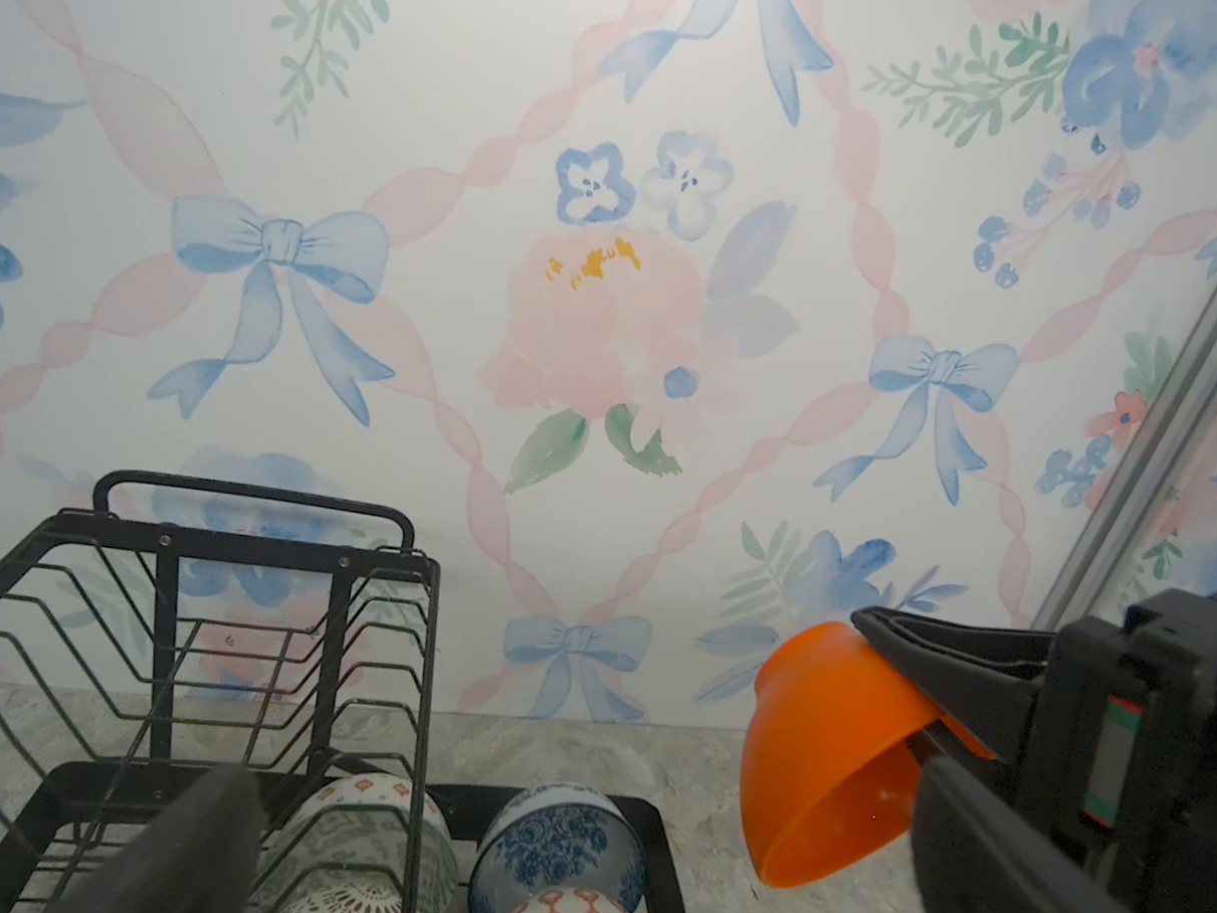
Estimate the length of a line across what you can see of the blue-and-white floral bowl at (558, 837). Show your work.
Physical size ≈ 11.1 cm
Edge pixels: (472, 871), (638, 838)
Apparent size = √((638 − 472)² + (871 − 838)²) = 169 px
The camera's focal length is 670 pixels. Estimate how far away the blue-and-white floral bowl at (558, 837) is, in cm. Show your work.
Distance = focal length × physical size ÷ apparent size = 670 × 11.1 ÷ 169 = 44.0 cm
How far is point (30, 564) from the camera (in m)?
0.338
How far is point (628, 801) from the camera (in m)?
0.507
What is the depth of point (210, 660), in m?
0.583
